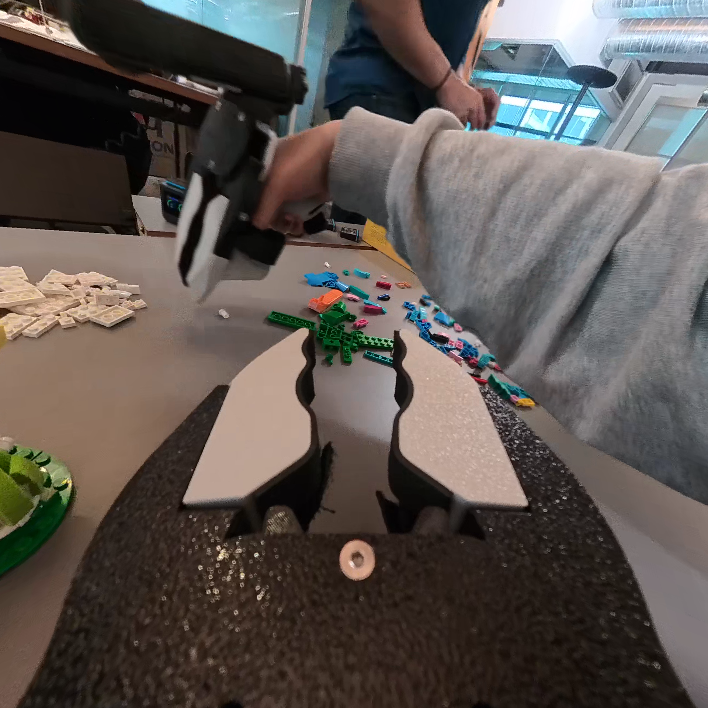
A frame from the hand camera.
<question>Estimate how far from the lens the spot at (34,471) is. [mm]</question>
<answer>117 millimetres.</answer>
<question>Using depth, how far is the spot at (697,544) from the spot at (330,254), in mm?</question>
<answer>530 millimetres.</answer>
<question>Okay, the spot at (638,34) versus the spot at (491,59): which one's closer to the camera?</question>
<answer>The spot at (638,34).</answer>
<question>Now find how far the spot at (638,34) is from the spot at (34,471). [mm]</question>
<answer>6145 millimetres.</answer>
<question>Which has the larger distance to the camera, the spot at (697,544) or the spot at (330,254)?</question>
<answer>The spot at (330,254).</answer>
<question>the spot at (559,92) or the spot at (669,270) nearer to camera</question>
<answer>The spot at (669,270).</answer>
